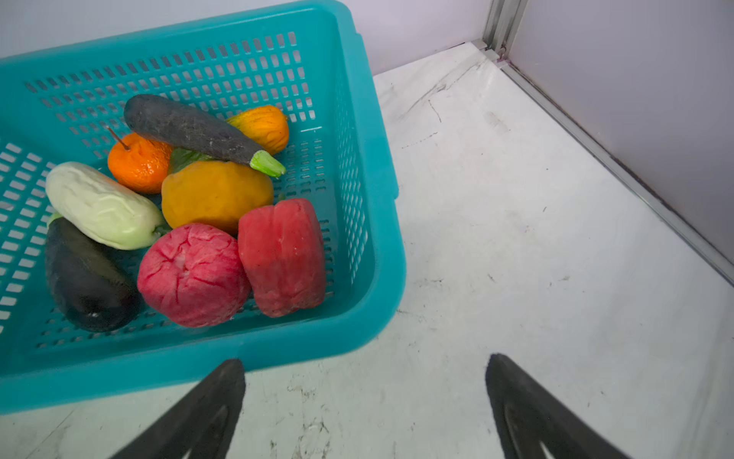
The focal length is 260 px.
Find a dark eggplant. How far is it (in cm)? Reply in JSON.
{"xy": [164, 120], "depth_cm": 20.6}
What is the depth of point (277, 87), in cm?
24.6
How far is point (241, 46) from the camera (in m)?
0.22
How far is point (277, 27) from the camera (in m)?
0.21
